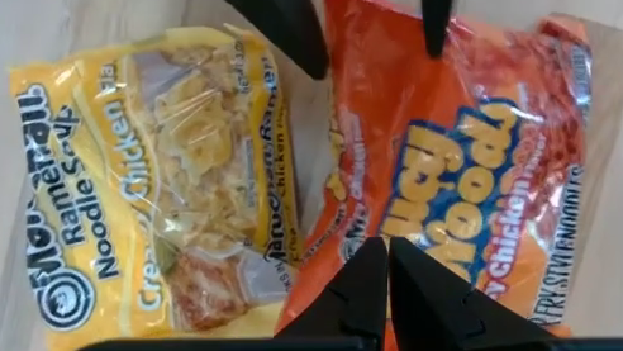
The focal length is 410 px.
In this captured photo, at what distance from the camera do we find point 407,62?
5.12 inches

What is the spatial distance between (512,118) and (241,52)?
108 millimetres

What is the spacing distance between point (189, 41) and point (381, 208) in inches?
4.20

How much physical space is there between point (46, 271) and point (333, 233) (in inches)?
4.49

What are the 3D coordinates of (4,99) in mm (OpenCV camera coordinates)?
(-142, -35, 203)

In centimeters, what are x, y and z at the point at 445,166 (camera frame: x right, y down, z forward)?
(4.4, -0.3, 13.1)

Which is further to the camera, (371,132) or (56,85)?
(56,85)

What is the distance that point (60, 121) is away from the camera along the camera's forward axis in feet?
0.546

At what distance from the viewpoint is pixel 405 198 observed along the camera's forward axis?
0.132 metres

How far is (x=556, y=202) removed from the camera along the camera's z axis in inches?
5.52

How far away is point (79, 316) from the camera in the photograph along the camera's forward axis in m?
0.164

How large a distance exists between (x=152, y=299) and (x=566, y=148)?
16.3 cm

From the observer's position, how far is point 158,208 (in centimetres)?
15.8

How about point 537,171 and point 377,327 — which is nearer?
point 377,327

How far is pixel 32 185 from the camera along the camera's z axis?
16.7 centimetres

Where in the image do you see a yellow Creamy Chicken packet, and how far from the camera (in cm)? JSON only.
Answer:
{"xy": [161, 194], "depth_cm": 15.9}

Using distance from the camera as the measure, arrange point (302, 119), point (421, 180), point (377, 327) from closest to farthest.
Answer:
point (377, 327) < point (421, 180) < point (302, 119)

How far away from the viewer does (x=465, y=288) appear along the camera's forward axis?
72 mm
